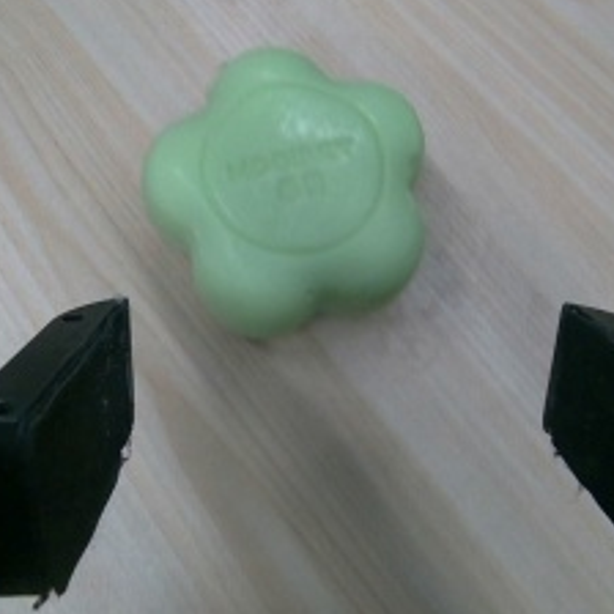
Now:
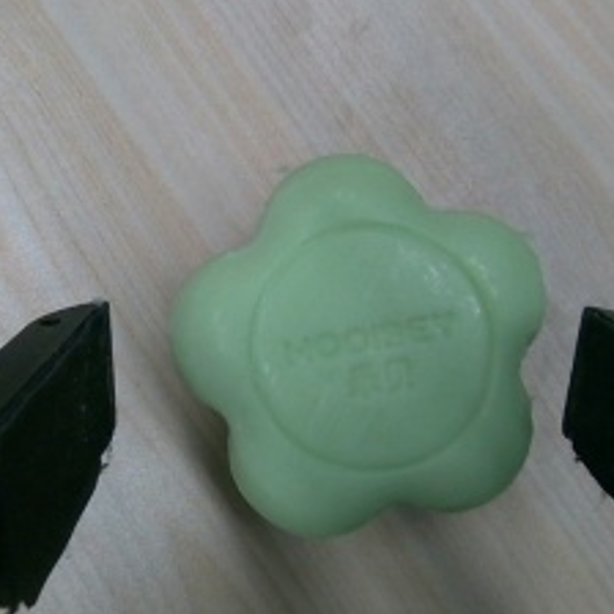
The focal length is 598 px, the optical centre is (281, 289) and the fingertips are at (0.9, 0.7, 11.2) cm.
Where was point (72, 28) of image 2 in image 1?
[62, 8]
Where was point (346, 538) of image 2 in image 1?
[301, 374]
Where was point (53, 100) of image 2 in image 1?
[47, 57]
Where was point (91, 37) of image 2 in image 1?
[77, 12]
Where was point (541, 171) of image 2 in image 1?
[430, 88]
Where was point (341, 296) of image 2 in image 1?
[267, 132]
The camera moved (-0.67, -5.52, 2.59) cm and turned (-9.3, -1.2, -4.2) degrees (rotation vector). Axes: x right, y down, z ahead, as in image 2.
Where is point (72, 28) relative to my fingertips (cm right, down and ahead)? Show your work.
Same point in image 1: (62, 8)
Lens distortion: small
Corrected for the turn = (62, 8) rotated by (9.3, 1.2, 4.2) degrees = (82, -136)
Shift in y = -136 − 28 = -164 px
Pixels from centre = -136 − 289 = -425 px
Depth = (focal length × move down − pixels from centre × move ahead) ÷ shift = (598 × (-5.52) − (-425) × 2.59) ÷ (-164) = (-3300.96 − (-1100.75)) ÷ (-164) = -2200.21 ÷ (-164) = 13.4 cm
Right of the camera = (x − centre x) × depth ÷ focal length = (72 − 281) × 13.4 ÷ 598 = -4.7 cm
Down from the camera = (y − centre y) × depth ÷ focal length = (28 − 289) × 13.4 ÷ 598 = -5.8 cm
Offset = (right, down, depth) − fingertips = (-4.7, -5.8, 13.4) − (0.9, 0.7, 11.2) = (-5.6, -6.5, 2.2) cm
Between the fingers? no
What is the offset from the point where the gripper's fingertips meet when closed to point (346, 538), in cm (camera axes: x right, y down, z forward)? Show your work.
Same point in image 1: (301, 374)
Lens distortion: small
Corrected for the turn = (301, 374) rotated by (9.3, 1.2, 4.2) degrees = (311, 278)
Shift in y = 278 − 538 = -260 px
Pixels from centre = 278 − 289 = -11 px
Depth = (focal length × move down − pixels from centre × move ahead) ÷ shift = (598 × (-5.52) − (-11) × 2.59) ÷ (-260) = (-3300.96 − (-28.49)) ÷ (-260) = -3272.47 ÷ (-260) = 12.6 cm
Right of the camera = (x − centre x) × depth ÷ focal length = (346 − 281) × 12.6 ÷ 598 = 1.4 cm
Down from the camera = (y − centre y) × depth ÷ focal length = (538 − 289) × 12.6 ÷ 598 = 5.2 cm
Offset = (right, down, depth) − fingertips = (1.4, 5.2, 12.6) − (0.9, 0.7, 11.2) = (0.5, 4.5, 1.4) cm
Between the fingers? no
